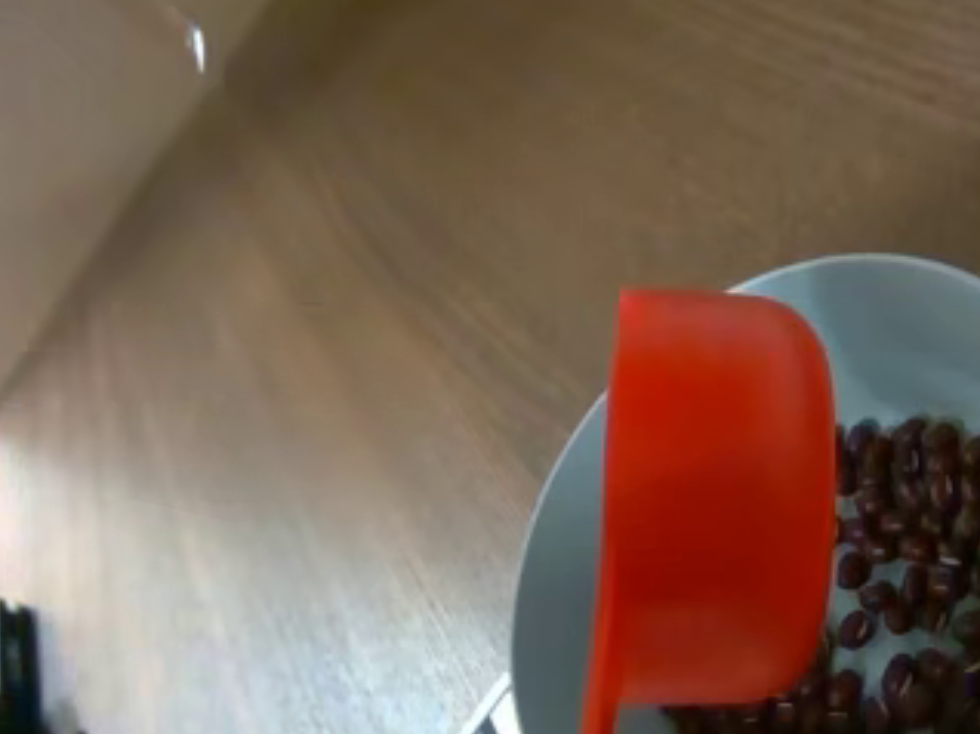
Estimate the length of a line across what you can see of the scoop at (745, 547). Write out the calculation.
Real size ≈ 2.6 cm
Endpoints: (602, 535), (827, 554)
Size in pixels = √((827 − 602)² + (554 − 535)²) = 226 px
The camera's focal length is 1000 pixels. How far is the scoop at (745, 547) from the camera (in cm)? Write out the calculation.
Depth = focal length × real size / size in pixels = 1000 × 2.6 / 226 = 11.5 cm
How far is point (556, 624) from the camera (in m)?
0.212
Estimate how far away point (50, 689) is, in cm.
56.3
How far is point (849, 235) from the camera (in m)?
0.312
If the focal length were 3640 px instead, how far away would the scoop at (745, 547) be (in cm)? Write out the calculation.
Depth = focal length × real size / size in pixels = 3640 × 2.6 / 226 = 41.9 cm
